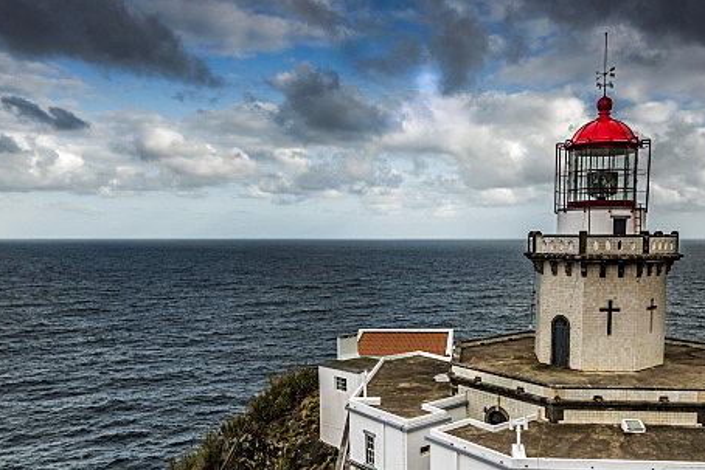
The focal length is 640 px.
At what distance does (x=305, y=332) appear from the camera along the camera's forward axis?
221 feet

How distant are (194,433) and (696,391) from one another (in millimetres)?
27929

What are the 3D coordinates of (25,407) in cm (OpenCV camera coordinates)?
(-2011, 1116, 4230)

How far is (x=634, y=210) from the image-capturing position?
19.9 m

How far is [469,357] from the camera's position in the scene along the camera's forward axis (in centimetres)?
2253

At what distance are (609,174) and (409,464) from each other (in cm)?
1126

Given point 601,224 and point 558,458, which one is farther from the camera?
point 601,224

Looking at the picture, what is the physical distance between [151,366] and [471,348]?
122 ft

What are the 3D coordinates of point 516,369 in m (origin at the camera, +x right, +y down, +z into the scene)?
(5.35, 4.43, 19.76)

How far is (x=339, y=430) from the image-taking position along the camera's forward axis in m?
28.3

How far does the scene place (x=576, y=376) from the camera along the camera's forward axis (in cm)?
1884

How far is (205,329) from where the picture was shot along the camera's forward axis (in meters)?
72.6

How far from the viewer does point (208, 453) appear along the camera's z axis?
2871 centimetres

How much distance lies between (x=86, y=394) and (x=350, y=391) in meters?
26.1

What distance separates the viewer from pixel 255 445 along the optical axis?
29.1 m

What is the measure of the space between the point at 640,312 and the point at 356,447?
1040cm

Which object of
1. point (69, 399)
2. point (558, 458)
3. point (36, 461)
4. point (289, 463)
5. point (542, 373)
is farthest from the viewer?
point (69, 399)

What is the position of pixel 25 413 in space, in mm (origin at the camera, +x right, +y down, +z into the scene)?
(-19550, 11219, 41073)

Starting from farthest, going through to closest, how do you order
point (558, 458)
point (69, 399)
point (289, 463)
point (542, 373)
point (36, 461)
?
point (69, 399) > point (36, 461) > point (289, 463) > point (542, 373) > point (558, 458)

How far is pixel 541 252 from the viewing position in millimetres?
20545

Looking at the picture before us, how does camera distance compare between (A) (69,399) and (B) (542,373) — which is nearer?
(B) (542,373)

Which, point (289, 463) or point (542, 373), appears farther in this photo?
point (289, 463)

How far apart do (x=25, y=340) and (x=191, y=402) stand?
31124 millimetres
